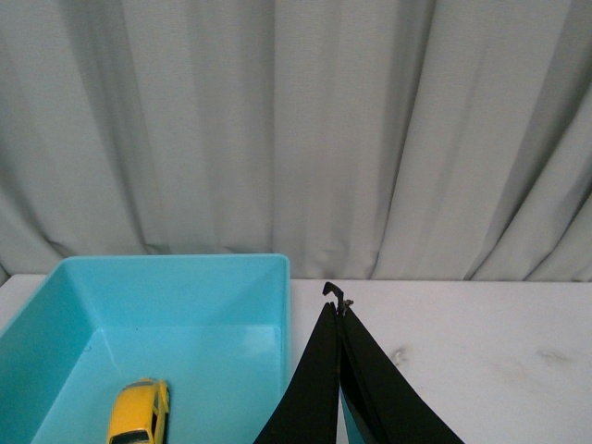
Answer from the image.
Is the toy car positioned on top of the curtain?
No, it is inside the tub.

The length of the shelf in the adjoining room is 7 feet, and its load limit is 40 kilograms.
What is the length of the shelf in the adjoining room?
7 feet

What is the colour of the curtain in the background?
Light grey

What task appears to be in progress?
Apparently picking up or placing a toy car

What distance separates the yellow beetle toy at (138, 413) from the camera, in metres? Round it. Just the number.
0.31

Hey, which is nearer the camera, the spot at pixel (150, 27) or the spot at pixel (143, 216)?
spot at pixel (150, 27)

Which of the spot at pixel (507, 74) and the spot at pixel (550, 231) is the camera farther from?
spot at pixel (550, 231)

